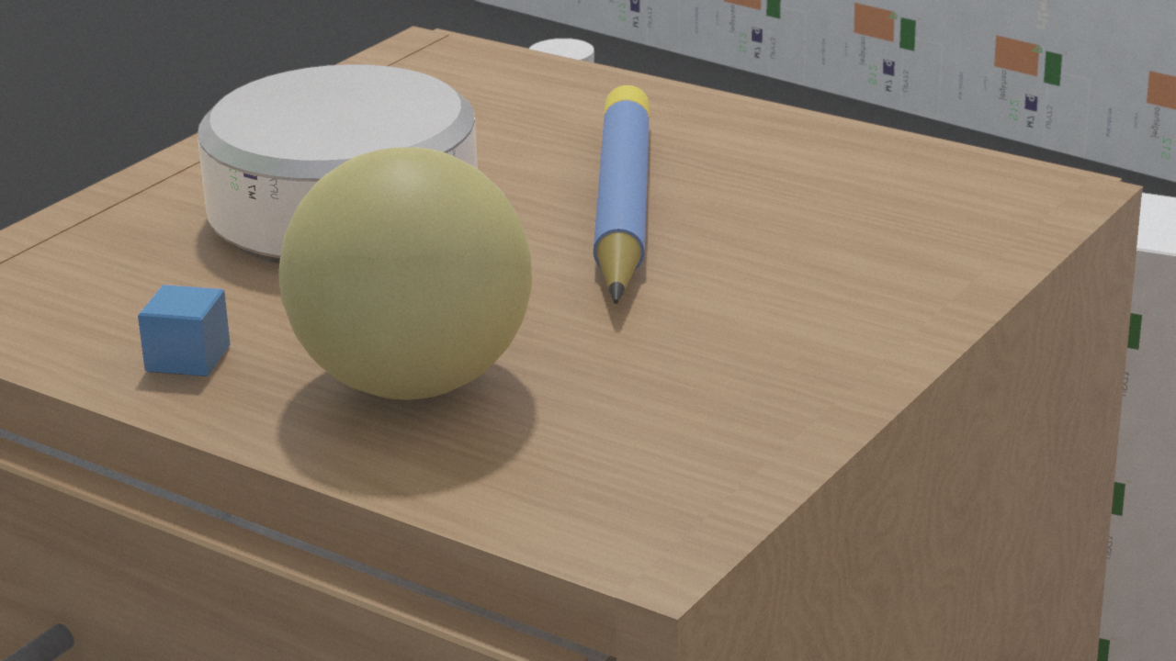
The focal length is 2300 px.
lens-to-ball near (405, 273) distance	57.5 cm
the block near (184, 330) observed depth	62.4 cm
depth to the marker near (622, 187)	69.8 cm
